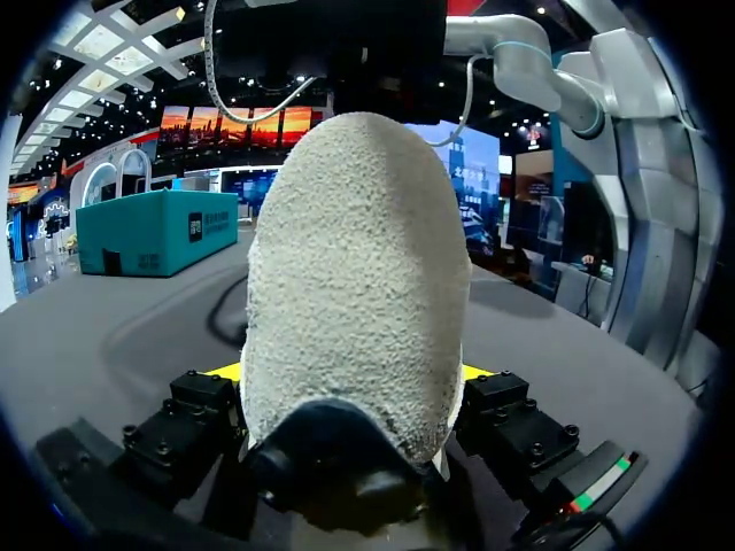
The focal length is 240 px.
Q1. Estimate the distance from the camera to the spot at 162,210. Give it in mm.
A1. 272

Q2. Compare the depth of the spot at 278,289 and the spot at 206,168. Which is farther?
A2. spot at 206,168

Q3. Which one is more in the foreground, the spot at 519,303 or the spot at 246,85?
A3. spot at 519,303

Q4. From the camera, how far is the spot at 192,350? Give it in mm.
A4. 153

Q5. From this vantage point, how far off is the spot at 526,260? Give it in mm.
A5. 3445

